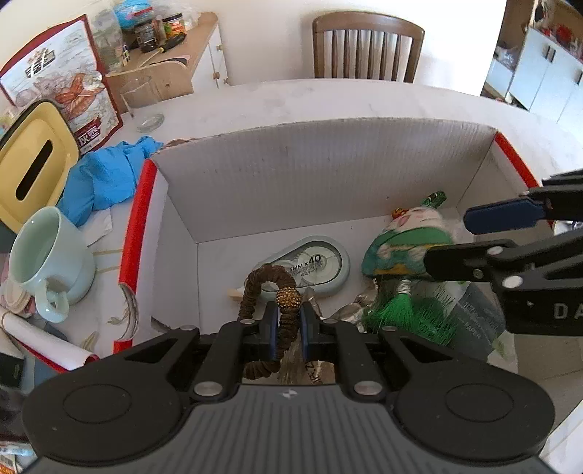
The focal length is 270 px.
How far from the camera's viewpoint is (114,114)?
36.0 cm

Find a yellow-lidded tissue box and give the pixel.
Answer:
(32,160)

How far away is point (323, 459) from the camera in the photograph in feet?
0.119

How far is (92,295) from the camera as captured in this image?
22.6cm

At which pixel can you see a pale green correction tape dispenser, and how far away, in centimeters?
(313, 265), 21.8 centimeters

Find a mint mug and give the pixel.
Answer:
(47, 255)

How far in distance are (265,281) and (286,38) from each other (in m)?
1.060

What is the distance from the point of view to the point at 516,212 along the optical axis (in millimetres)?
124

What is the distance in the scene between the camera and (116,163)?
263 millimetres

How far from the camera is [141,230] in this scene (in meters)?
0.137

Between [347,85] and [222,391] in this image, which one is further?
[347,85]

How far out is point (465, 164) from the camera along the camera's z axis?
0.670 ft

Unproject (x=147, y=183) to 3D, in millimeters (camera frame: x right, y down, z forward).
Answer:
(-90, -37, 154)

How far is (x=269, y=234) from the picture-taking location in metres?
0.253

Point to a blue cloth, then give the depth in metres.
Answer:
[106, 175], 0.262 metres

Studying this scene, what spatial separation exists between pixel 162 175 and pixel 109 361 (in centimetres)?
14.7

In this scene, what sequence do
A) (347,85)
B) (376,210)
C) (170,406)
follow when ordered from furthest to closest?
(347,85) > (376,210) > (170,406)

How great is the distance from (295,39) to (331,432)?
1.161 m

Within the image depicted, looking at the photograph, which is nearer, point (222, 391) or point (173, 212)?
point (222, 391)

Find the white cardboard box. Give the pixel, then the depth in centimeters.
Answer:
(328, 175), 20.6 centimeters

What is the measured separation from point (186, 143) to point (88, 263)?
0.569 feet

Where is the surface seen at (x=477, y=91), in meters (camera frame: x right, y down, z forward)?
(1.032, -0.829, 1.054)
